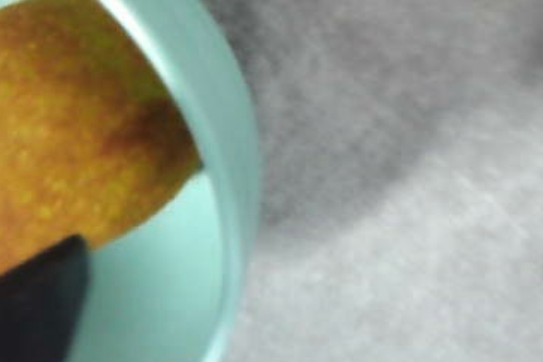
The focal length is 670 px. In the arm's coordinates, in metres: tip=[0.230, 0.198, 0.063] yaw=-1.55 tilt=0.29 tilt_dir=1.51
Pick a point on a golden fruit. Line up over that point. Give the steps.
Golden fruit: at (30, 131)
Going straight down, the gripper lands at: (370, 164)
Gap right in the image ≈ -0.055 m
Gap up in the image ≈ 0.020 m
Image right, in the arm's axes = (cos(yaw), sin(yaw)) = (cos(-1.55), sin(-1.55)) = (0.021, -1.000)
Image up, in the arm's axes = (-sin(yaw), cos(yaw)) = (1.000, 0.021)
Move = gap right · image right + gap up · image up = -0.055 · (0.021, -1.000) + 0.020 · (1.000, 0.021) = (0.019, 0.055) m
New position = tip + move = (0.230, 0.198) + (0.019, 0.055) = (0.249, 0.253) m
Length of the move = √(0.019² + 0.055²) = 0.058 m
Lined up already (within 0.02 m)? 0.058 ≥ 0.02, so no
